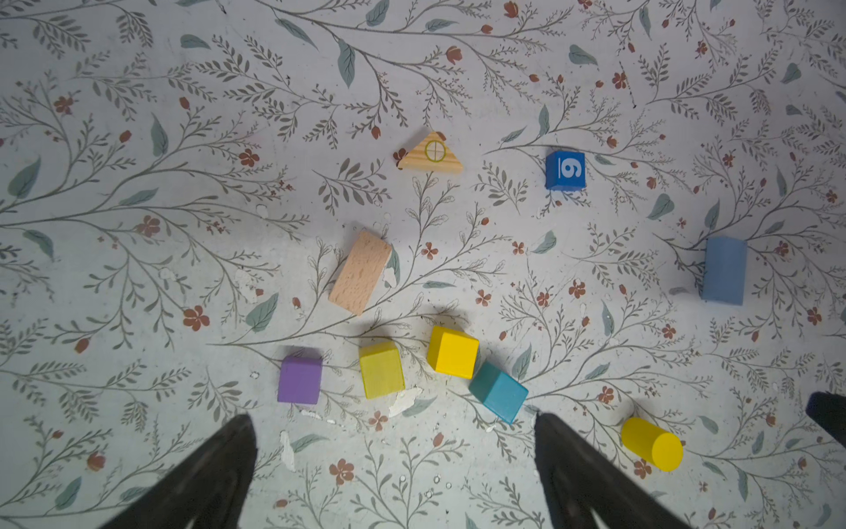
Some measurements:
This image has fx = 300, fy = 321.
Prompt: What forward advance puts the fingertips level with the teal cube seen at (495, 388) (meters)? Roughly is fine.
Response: 0.11 m.

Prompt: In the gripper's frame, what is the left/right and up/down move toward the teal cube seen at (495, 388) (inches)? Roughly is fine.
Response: Right 3 in, down 4 in.

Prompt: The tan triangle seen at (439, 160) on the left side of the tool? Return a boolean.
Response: False

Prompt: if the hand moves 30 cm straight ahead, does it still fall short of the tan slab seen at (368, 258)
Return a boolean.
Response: False

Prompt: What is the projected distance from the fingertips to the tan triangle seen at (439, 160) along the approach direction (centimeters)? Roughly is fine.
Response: 20 cm.

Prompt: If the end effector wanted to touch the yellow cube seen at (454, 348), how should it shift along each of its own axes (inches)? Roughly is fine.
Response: Right 2 in, down 3 in, forward 5 in.

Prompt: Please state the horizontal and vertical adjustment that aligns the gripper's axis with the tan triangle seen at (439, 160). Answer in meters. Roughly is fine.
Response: Right 0.04 m, up 0.05 m.

